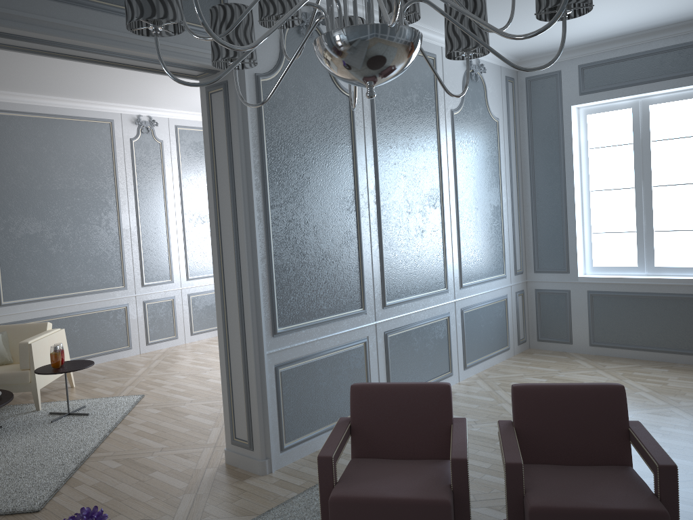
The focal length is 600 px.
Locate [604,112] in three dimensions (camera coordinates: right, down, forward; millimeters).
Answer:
(2309, -1229, 5366)

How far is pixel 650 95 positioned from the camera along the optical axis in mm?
5119

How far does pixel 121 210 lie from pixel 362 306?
12.3ft

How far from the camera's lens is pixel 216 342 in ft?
23.3

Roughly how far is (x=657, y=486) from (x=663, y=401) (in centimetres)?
227

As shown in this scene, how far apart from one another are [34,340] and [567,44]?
5079mm

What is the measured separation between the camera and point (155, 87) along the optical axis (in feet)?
19.0

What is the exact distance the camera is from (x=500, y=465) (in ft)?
10.6

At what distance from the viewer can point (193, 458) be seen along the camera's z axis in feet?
11.8

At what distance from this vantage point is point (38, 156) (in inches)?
232

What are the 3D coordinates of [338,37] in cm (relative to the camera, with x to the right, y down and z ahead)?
(-2, -42, 119)

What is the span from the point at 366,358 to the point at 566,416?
167cm

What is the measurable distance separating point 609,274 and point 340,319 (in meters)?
2.99

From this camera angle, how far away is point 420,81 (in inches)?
176

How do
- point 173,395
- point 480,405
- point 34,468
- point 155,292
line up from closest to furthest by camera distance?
point 34,468 < point 480,405 < point 173,395 < point 155,292

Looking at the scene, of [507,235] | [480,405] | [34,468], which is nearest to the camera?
[34,468]

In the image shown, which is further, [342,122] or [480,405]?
[480,405]

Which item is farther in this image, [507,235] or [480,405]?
[507,235]

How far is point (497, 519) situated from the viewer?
8.72ft

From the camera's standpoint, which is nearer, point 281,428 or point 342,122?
point 281,428

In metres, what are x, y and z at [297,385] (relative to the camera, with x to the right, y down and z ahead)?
(-0.28, 0.78, 3.46)

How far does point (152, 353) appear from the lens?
6709 mm

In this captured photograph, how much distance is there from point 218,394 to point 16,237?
261cm
